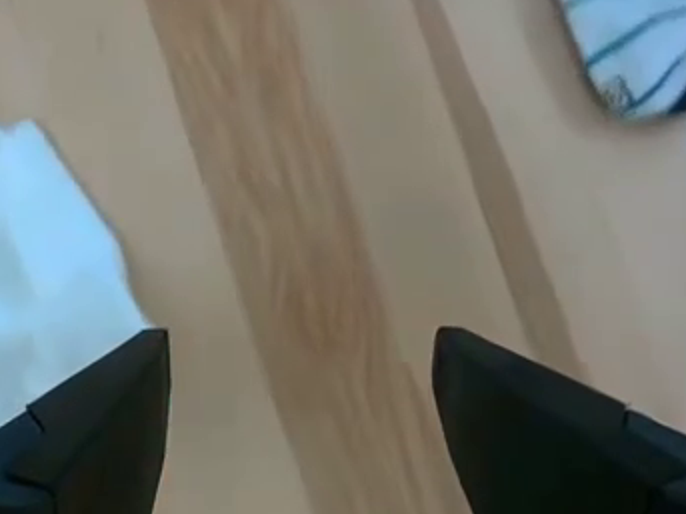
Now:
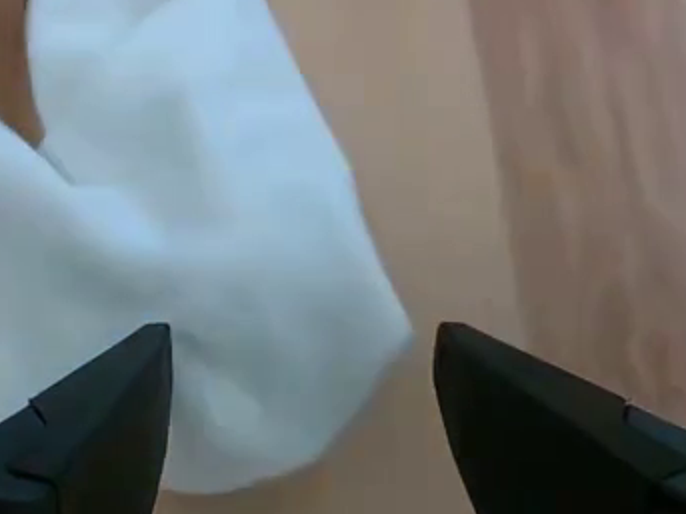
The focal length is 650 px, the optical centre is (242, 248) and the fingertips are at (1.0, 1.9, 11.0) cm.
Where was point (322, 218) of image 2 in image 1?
[105, 290]
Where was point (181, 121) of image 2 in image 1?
[8, 242]
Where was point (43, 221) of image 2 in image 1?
out of view
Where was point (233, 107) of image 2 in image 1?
[39, 226]
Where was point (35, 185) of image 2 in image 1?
out of view
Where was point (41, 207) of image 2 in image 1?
out of view
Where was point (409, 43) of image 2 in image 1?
[147, 150]
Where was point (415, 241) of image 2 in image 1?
[171, 283]
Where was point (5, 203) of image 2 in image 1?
out of view
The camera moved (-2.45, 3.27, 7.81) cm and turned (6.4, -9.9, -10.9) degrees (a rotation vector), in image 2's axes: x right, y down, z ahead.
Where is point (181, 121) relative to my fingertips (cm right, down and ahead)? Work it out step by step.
Match in image 1: (8, 242)
Lens distortion: small
Without the rotation = (8, 242) rotated by (-6.4, 9.9, 10.9) degrees = (126, 281)
Parallax in y = 281 - 121 = 160 px
Pixels from centre = 281 - 248 = 33 px
Depth = (focal length · move down - pixels from centre · move ahead) / parallax = (650 · 3.27 - 33 · 7.81) / 160 = (2125.5 - 257.73) / 160 = 1867.77 / 160 = 11.7 cm
Right of the camera = (x - centre x) · depth / focal length = (181 - 242) · 11.7 / 650 = -1.1 cm
Down from the camera = (y - centre y) · depth / focal length = (121 - 248) · 11.7 / 650 = -2.3 cm
From the fingertips = (right, down, depth) - fingertips = (-1.1, -2.3, 11.7) - (1.0, 1.9, 11.0) = (-2.1, -4.2, 0.7) cm
Would closing now pinch that exact spot? no
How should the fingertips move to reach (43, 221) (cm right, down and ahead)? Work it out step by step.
Match in image 1: out of view, so can't triangulate
Estimated depth ≈ 11.5 cm
Right of the camera = (x - centre x) · depth / focal length = (43 - 242) · 11.5 / 650 = -3.5 cm
Down from the camera = (y - centre y) · depth / focal length = (221 - 248) · 11.5 / 650 = -0.5 cm
From the fingertips = (right, down, depth) - fingertips = (-3.5, -0.5, 11.5) - (1.0, 1.9, 11.0) = (-4.5, -2.4, 0.5) cm
Would closing now pinch that exact spot? no
